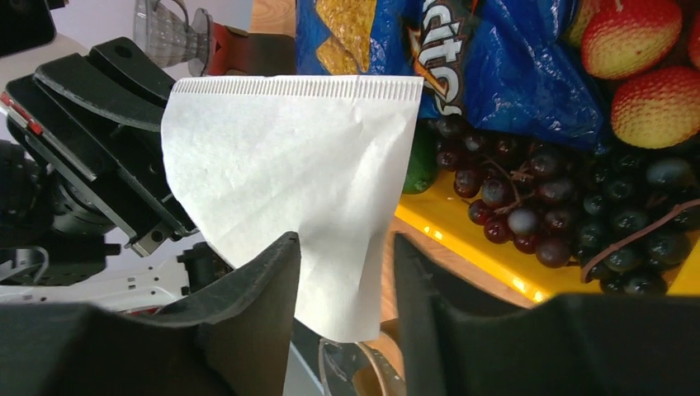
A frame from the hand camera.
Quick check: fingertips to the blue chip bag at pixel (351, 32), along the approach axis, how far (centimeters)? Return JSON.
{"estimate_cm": 17.2}
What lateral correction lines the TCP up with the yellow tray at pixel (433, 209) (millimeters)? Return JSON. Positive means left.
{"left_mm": -78}
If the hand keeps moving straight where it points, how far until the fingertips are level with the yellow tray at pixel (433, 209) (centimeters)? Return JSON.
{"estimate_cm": 9.7}
